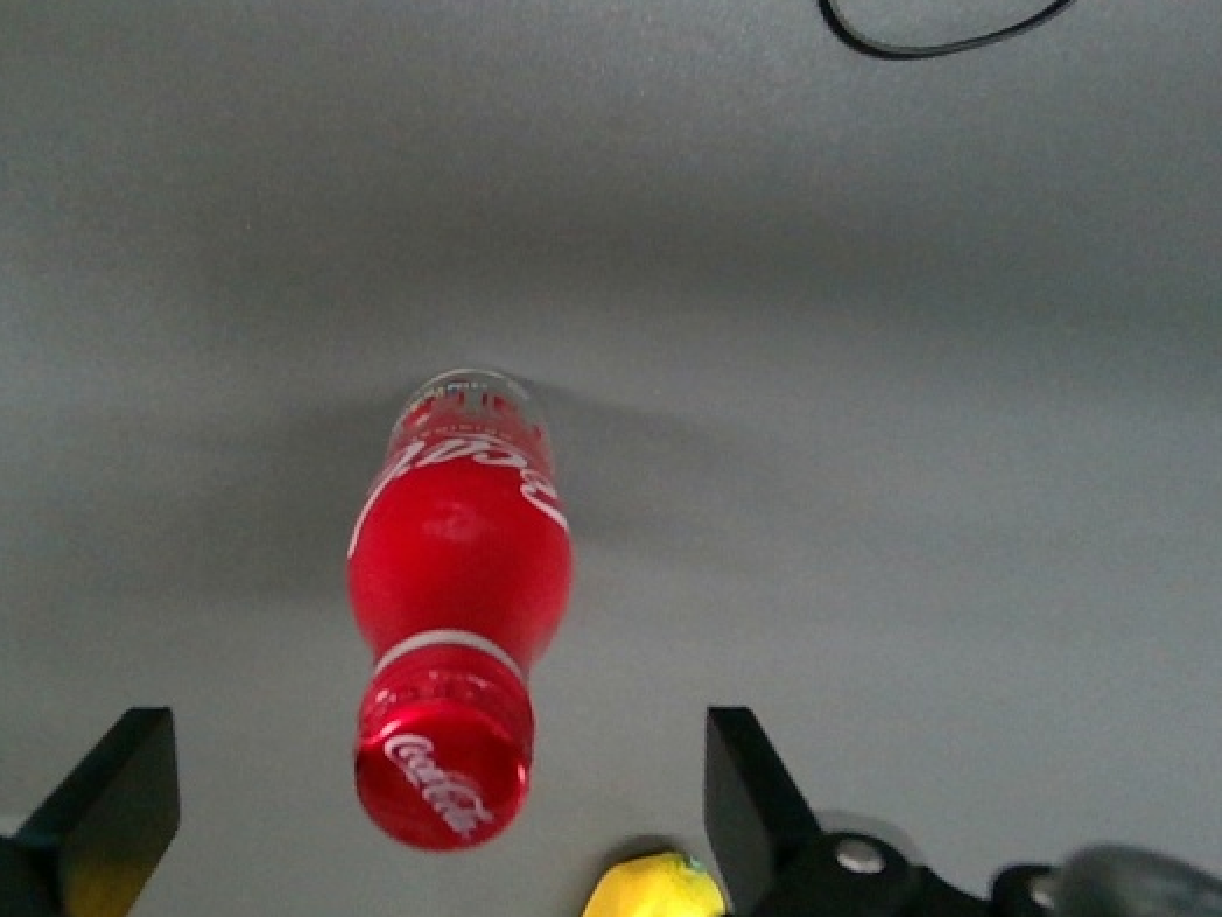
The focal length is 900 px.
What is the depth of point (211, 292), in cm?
29.6
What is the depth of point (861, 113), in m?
0.282
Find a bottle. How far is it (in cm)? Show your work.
Position in the image: (458, 561)
Edges: (355, 611), (563, 611)
Span in the image = 563 − 355 = 208 px
True span ≈ 4.2 cm
Distance from the camera = focal length × true span / span in the image = 900 × 4.2 / 208 = 18.2 cm
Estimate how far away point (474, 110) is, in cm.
28.2
